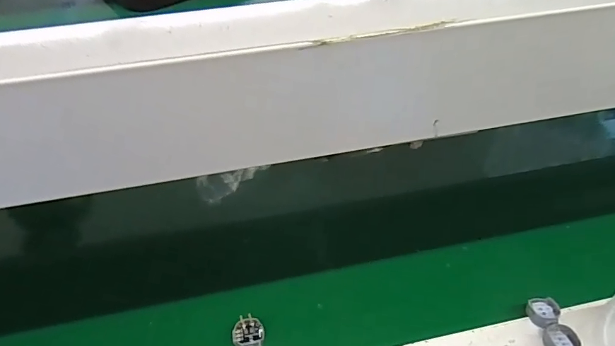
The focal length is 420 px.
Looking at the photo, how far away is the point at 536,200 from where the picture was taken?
92.0 centimetres

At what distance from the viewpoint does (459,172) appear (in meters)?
1.045

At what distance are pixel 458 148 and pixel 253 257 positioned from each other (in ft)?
2.055

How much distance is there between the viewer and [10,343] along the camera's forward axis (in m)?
0.426

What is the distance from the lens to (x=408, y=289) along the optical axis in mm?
429

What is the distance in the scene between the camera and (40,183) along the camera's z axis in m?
0.178

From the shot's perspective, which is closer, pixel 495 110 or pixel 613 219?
pixel 495 110

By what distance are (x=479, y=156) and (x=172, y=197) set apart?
0.735 metres

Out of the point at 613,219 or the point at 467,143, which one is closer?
the point at 613,219

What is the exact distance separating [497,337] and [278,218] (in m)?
0.383

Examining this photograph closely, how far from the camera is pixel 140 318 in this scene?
41.0cm

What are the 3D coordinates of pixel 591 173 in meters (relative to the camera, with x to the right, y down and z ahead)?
(0.632, 0.002, 0.921)

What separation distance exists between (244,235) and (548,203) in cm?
69.4

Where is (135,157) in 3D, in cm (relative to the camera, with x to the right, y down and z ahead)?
(-7.5, -0.7, 18.2)

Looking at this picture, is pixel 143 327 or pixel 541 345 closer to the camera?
pixel 541 345

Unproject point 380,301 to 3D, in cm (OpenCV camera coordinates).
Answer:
(7.5, 13.1, 42.1)

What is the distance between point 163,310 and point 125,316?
0.039 meters

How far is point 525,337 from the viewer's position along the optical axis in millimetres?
377

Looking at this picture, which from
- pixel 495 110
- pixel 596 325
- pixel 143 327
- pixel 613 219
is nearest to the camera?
pixel 495 110

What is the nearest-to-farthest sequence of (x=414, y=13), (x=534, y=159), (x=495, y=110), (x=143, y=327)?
(x=414, y=13) < (x=495, y=110) < (x=143, y=327) < (x=534, y=159)

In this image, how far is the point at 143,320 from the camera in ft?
1.342

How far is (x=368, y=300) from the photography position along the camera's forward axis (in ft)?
1.377

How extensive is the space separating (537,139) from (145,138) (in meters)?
1.023
